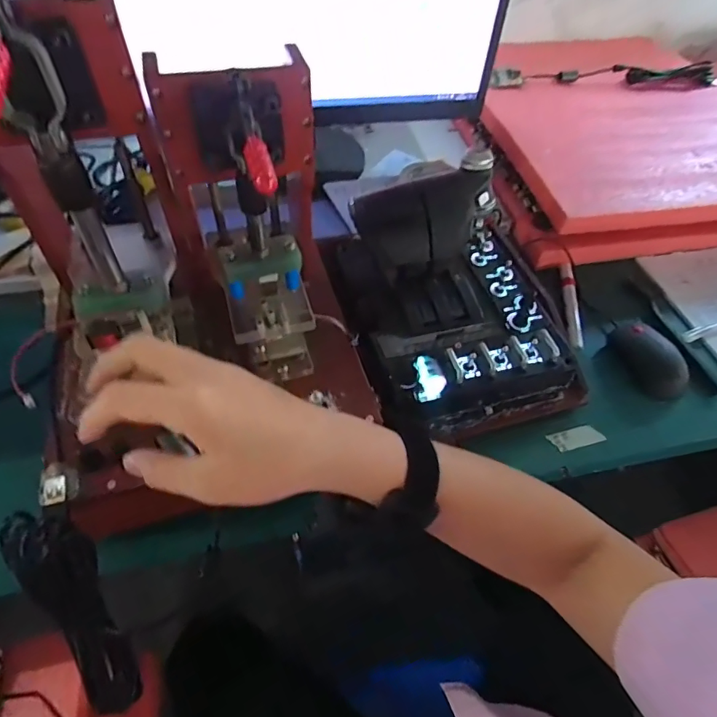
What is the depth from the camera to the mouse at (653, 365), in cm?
54.7
